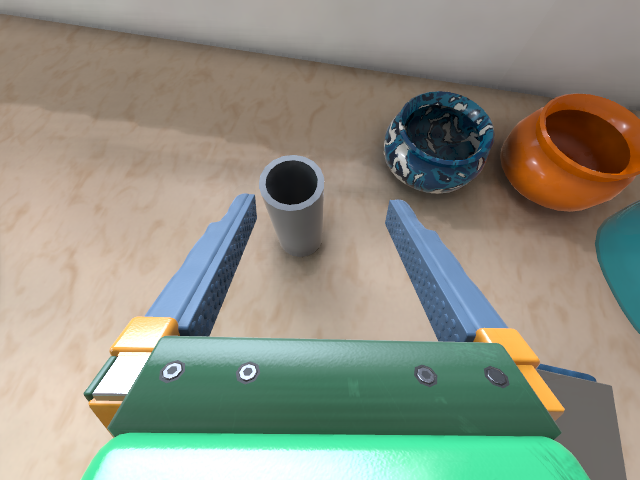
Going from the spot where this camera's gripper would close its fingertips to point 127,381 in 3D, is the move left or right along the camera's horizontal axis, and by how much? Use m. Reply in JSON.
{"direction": "left", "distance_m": 0.045}

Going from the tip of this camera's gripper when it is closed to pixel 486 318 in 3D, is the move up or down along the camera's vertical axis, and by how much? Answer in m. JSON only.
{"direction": "down", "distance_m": 0.044}

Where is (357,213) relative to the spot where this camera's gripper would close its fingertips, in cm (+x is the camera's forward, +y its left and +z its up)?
(15.0, -4.3, 1.2)

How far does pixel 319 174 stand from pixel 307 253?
10.7 centimetres

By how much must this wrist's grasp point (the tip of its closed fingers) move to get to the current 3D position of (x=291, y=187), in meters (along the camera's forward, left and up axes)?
(0.080, 0.028, 0.029)

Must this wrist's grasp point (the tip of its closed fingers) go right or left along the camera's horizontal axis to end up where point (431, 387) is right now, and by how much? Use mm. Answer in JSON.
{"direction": "right", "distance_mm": 21}

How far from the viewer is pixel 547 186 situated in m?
0.28

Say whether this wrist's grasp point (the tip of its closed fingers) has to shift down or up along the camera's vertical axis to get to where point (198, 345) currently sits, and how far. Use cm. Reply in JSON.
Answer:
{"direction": "down", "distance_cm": 4.3}

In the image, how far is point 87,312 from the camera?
27.5 cm

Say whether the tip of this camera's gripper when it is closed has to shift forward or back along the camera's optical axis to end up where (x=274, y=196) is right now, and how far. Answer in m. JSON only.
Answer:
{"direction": "forward", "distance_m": 0.070}

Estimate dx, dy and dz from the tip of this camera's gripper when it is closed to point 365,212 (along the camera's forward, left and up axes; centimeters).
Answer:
(15.1, -5.3, 1.3)

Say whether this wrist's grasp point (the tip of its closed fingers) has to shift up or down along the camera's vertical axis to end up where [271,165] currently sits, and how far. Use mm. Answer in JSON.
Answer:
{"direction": "up", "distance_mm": 39}

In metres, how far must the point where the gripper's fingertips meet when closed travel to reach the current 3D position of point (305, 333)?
0.15

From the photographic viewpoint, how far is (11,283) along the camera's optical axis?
0.29 meters

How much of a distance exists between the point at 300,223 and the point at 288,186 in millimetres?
46

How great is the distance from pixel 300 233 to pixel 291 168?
2.19 inches

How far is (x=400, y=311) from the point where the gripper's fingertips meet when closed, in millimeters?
165

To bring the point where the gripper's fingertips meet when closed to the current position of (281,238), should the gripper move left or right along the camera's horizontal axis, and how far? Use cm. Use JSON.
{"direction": "left", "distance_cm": 3.9}

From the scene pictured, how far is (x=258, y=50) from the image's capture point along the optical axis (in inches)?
16.38

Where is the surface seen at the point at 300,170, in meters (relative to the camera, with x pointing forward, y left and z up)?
(0.222, 0.016, 0.058)
